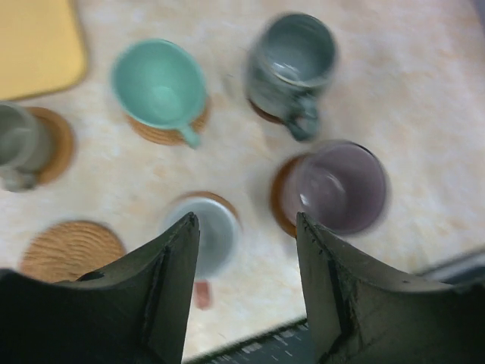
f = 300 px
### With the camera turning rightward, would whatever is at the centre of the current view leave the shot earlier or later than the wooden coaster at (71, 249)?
later

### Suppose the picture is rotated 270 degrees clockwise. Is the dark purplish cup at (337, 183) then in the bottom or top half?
top

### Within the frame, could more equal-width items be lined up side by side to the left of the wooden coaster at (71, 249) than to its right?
no

